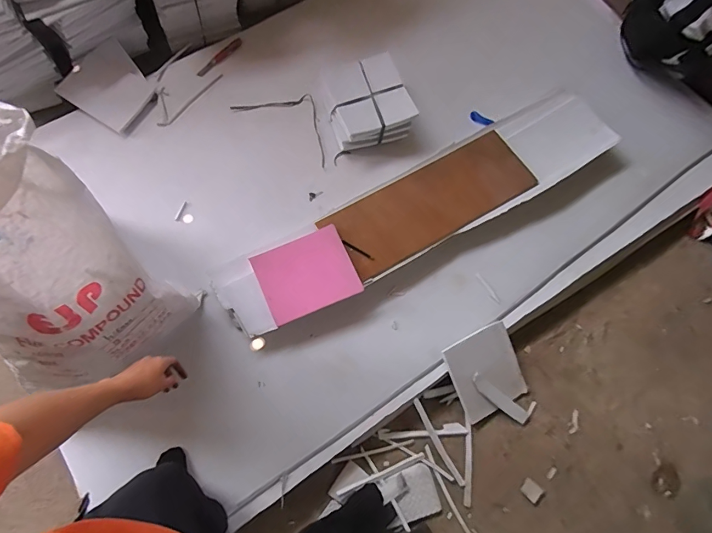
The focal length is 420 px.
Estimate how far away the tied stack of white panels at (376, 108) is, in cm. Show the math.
Edges: (328, 119), (409, 93)
True span across the line of sight ≈ 28.2 cm
Span in pixels = √((409 − 328)² + (119 − 93)²) = 85 px
Depth = focal length × true span ÷ span in pixels = 420 × 28.2 ÷ 85 = 139.3 cm
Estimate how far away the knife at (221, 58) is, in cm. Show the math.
Edges: (197, 75), (241, 39)
True span across the line of sight ≈ 20.4 cm
Span in pixels = √((241 − 197)² + (75 − 39)²) = 57 px
Depth = focal length × true span ÷ span in pixels = 420 × 20.4 ÷ 57 = 150.3 cm
